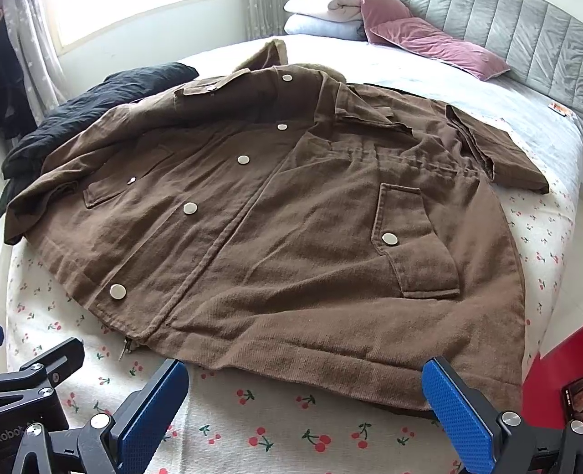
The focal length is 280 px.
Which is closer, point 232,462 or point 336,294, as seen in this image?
point 232,462

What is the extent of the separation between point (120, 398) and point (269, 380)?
11.8cm

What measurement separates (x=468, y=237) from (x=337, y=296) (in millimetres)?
156

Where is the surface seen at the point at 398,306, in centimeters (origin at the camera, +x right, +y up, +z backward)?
(7.7, -4.9, -18.7)

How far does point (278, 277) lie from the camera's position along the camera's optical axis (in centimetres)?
22.1

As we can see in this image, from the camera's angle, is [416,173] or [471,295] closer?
[471,295]

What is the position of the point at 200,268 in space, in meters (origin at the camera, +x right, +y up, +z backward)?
(-0.078, -0.025, -0.228)

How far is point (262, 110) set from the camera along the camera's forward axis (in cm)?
41.4

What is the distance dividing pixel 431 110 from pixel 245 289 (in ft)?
1.549

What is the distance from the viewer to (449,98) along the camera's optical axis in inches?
25.10

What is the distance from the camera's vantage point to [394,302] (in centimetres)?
19.4

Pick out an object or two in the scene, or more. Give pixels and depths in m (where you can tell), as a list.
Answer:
- bed (287, 450): 0.137 m
- headboard (510, 18)
- brown jacket (259, 213): 0.276 m

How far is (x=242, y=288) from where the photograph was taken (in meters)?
0.209

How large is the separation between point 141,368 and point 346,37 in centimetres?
170.1

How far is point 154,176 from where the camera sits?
335mm

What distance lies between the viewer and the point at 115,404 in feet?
0.495

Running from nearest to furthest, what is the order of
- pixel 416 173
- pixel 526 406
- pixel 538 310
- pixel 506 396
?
pixel 506 396
pixel 526 406
pixel 538 310
pixel 416 173

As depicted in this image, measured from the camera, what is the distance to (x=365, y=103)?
0.403 meters
